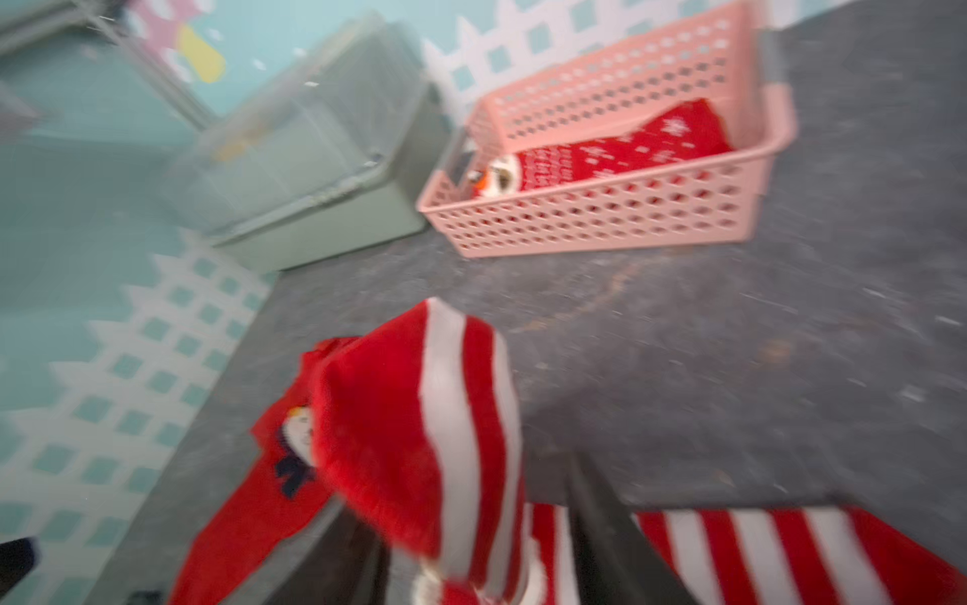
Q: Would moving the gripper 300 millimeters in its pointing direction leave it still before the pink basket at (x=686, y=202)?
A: No.
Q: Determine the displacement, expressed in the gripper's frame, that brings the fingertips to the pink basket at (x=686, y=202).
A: 15.3 centimeters right, then 3.2 centimeters up, then 18.9 centimeters forward.
